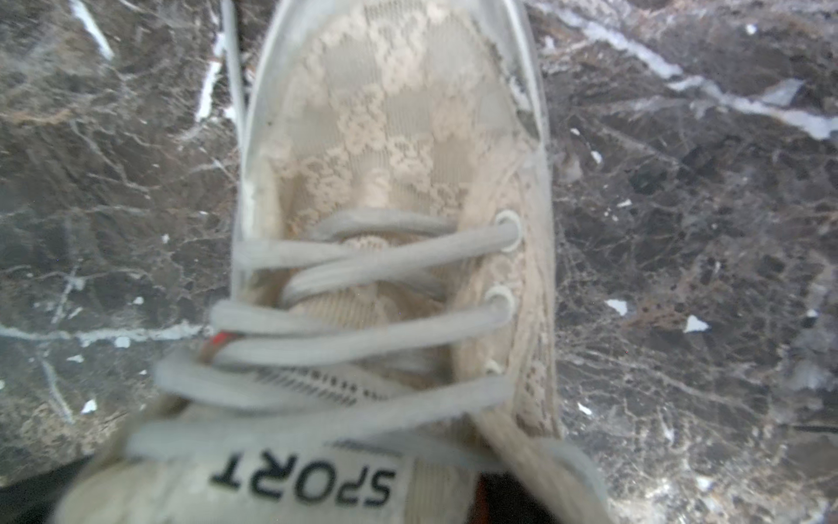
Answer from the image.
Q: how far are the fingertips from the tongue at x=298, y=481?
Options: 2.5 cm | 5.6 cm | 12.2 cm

5.6 cm

